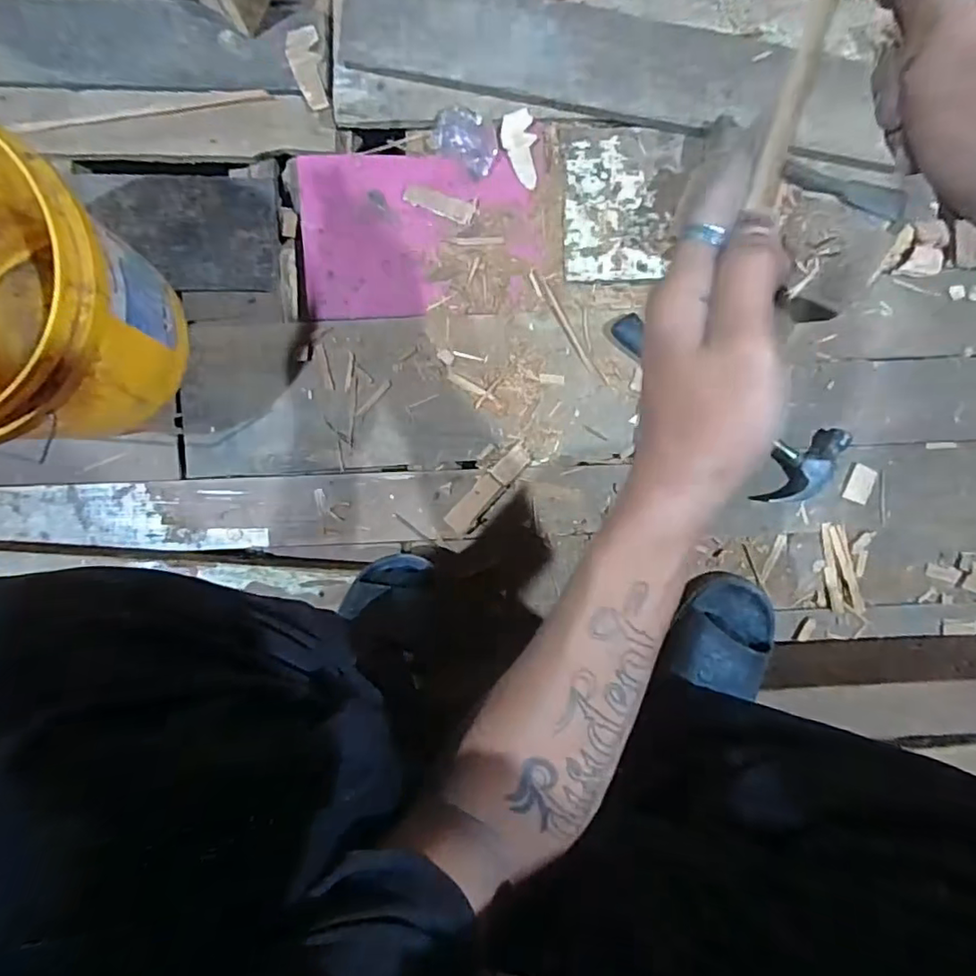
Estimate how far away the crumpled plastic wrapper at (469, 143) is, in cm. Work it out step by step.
Edges: (435, 119), (496, 159)
Actual size ≈ 8.4 cm
Apparent size = √((496 − 435)² + (159 − 119)²) = 73 px
Focal length ≈ 580 px
Distance from the camera = focal length × actual size / apparent size = 580 × 8.4 / 73 = 66.7 cm
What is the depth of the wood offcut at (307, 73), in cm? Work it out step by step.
Edges: (299, 26), (314, 112)
Actual size ≈ 9.7 cm
Apparent size = √((314 − 299)² + (112 − 26)²) = 87 px
Distance from the camera = focal length × actual size / apparent size = 580 × 9.7 / 87 = 64.7 cm
